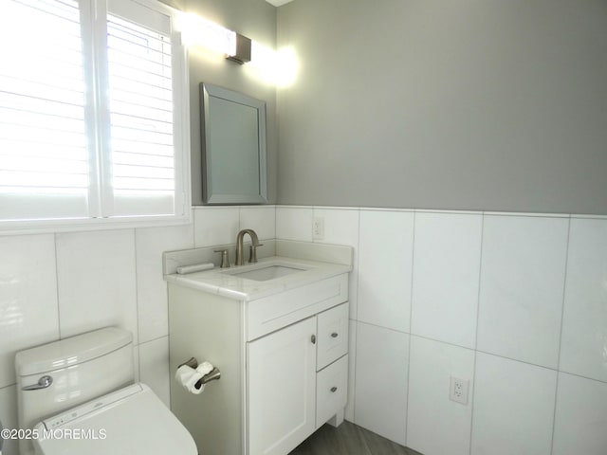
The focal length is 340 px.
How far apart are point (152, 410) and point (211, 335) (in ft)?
1.06

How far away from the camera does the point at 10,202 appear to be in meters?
1.12

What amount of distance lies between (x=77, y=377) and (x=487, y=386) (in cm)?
159

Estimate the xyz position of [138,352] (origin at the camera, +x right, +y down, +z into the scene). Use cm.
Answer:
(-72, 55, 150)

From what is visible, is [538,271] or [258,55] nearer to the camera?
[538,271]

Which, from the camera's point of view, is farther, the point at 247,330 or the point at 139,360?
the point at 139,360

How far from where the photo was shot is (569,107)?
1.25 metres

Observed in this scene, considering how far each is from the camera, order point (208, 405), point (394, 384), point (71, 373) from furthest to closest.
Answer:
point (394, 384) → point (208, 405) → point (71, 373)

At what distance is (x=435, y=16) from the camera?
1521 millimetres

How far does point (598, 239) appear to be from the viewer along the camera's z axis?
1.22 m

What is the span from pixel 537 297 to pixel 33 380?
1800 millimetres

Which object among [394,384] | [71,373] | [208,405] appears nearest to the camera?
[71,373]

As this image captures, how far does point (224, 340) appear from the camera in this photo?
52.7 inches

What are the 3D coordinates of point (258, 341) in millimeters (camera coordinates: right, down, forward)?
(-171, 434, 1299)

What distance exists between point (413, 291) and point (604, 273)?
0.71m

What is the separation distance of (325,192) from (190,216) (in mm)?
745

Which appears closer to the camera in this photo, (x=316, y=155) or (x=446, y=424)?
(x=446, y=424)

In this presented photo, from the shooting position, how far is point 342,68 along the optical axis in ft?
5.98

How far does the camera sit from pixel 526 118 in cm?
133

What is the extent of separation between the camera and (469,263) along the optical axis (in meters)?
1.49

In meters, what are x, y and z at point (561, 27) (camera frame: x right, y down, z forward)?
(0.95, -0.74, 1.25)

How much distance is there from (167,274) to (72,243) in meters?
0.40

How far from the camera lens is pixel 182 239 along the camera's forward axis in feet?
5.41
